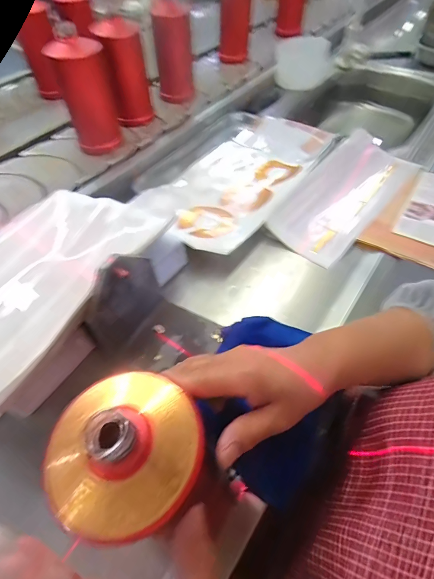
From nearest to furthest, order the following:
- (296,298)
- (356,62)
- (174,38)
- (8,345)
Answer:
(8,345) < (296,298) < (174,38) < (356,62)

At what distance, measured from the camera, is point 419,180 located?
555mm

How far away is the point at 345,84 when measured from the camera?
0.95 m

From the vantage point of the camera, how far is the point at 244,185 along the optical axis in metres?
0.59

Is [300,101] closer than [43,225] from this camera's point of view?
No

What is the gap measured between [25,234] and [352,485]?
48.3 cm

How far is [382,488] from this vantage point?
236mm

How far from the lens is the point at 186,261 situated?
46.6cm

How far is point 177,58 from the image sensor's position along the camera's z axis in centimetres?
67.8

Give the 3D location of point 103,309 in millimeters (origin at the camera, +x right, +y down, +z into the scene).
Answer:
(-116, 20, 332)

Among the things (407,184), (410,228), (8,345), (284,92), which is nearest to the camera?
(8,345)

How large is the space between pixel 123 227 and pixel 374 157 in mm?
485

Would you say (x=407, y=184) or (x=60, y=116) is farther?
(x=60, y=116)

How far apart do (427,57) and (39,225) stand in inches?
43.70

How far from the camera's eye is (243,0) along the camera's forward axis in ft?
2.54

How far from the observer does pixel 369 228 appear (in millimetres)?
504

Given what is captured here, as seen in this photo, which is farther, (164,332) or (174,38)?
(174,38)

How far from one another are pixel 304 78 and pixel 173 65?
1.699 ft

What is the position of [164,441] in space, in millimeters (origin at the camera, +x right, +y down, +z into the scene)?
(-29, 85, 181)

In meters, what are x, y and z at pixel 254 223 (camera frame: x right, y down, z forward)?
(0.058, -0.102, 0.503)

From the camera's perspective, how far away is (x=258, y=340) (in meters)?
0.37

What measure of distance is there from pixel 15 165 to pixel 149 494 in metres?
0.66

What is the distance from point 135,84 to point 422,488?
29.98 inches
